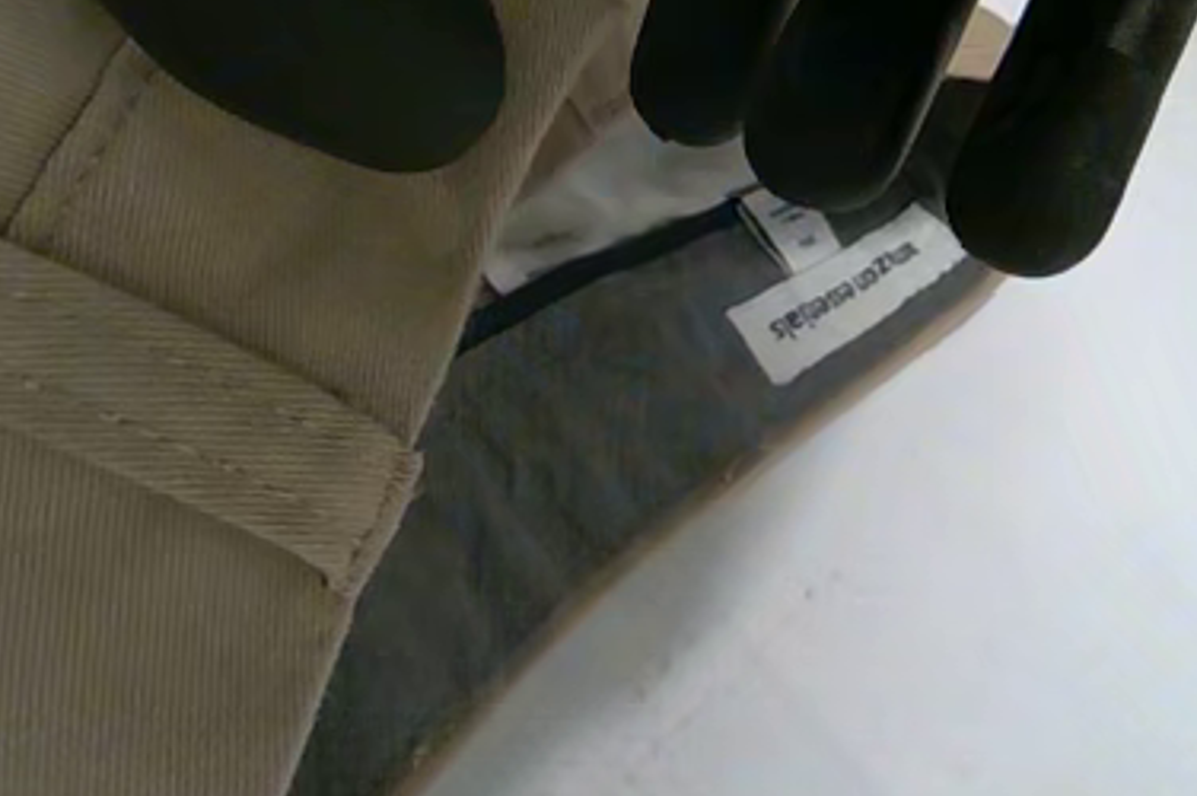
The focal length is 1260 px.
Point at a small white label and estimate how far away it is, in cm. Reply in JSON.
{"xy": [851, 294], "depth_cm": 26.2}
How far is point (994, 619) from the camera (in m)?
0.23
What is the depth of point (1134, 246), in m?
0.35
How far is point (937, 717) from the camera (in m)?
0.20
